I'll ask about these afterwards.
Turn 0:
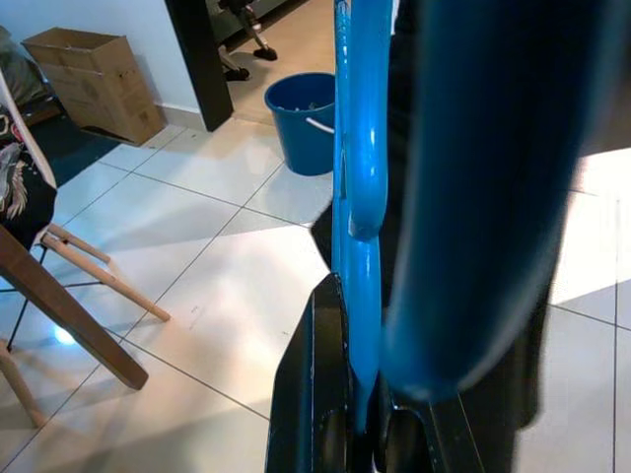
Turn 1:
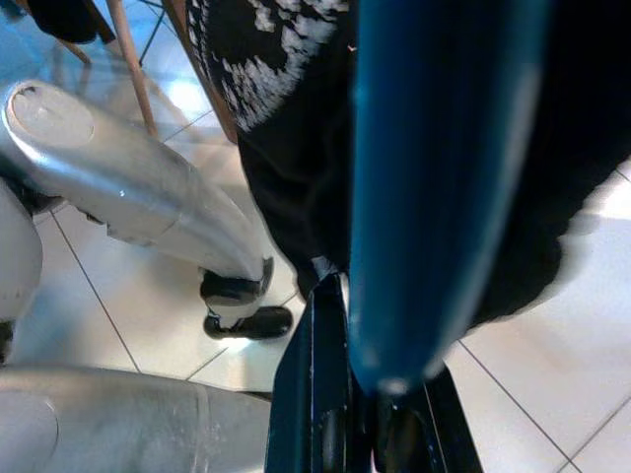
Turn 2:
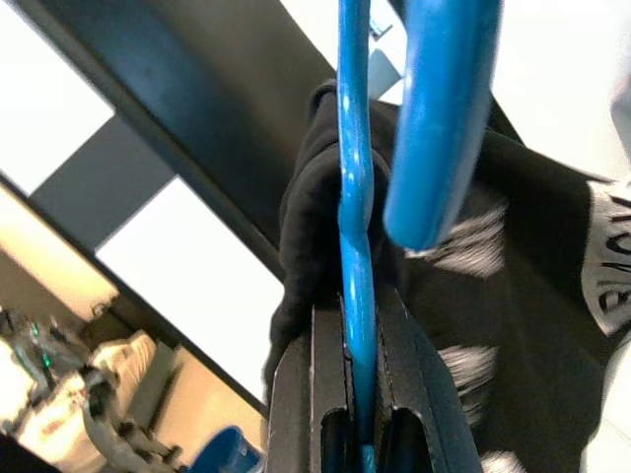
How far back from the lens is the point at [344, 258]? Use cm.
The camera is 7.5 cm from the point at [344, 258].
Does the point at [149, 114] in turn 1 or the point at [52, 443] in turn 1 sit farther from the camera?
The point at [149, 114] in turn 1 is the more distant one.
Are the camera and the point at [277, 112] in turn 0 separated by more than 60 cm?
yes
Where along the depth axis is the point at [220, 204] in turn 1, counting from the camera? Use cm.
43.3 cm.
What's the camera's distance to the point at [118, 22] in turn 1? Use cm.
About 81.7 cm.
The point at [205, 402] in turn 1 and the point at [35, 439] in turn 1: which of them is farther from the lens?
The point at [205, 402] in turn 1 is the farther one.
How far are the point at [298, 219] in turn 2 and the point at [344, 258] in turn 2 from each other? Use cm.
Straight line: 1.7 cm.
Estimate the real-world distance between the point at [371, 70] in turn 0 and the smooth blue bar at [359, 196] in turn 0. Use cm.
Estimated: 2.1 cm.
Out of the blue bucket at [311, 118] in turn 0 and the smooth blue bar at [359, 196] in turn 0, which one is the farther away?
The blue bucket is further.
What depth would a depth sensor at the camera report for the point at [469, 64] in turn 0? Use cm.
Its depth is about 6.6 cm.
